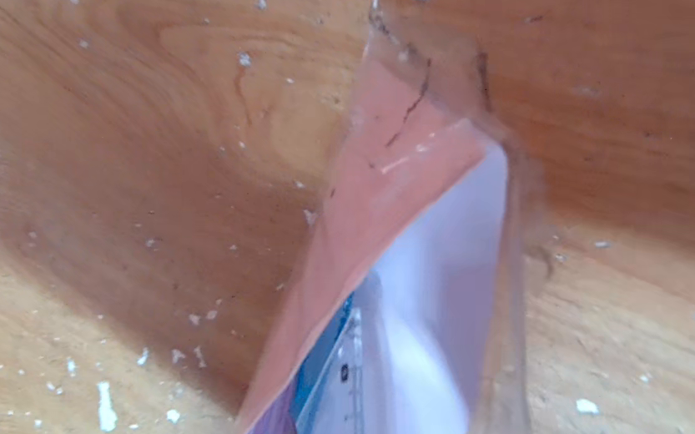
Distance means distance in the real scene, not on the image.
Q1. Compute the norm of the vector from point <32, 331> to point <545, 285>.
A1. About 22.0 cm.

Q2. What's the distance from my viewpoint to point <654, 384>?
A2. About 14.8 cm.

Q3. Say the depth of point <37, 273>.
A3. About 24.2 cm.

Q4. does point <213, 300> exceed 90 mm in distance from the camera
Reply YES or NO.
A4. YES.

